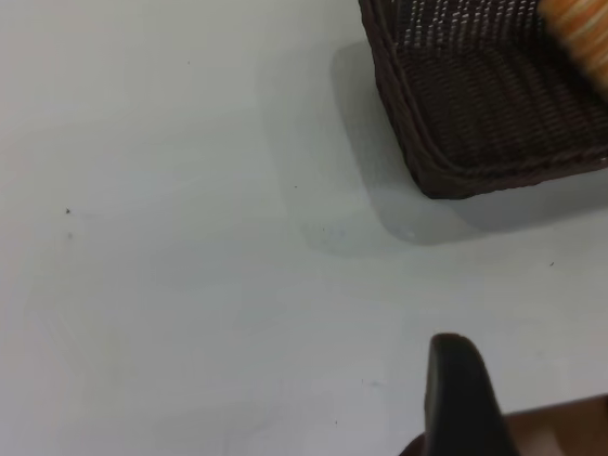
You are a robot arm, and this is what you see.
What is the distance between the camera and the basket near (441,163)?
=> 43.6 cm
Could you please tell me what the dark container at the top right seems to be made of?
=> It seems to be made of a dark brown woven material, such as wicker or a plastic imitation of it.
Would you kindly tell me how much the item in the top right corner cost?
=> I can't tell what it cost, as a photo like this doesn't show its price.
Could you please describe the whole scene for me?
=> A pale, mostly bare surface with a few small dark specks fills most of the view. A dark brown woven basket sits at the top right, with a blurry orange object partly in view over it. At the bottom right, a dark gripper finger shows near the edge of the surface, with something brown beyond it.
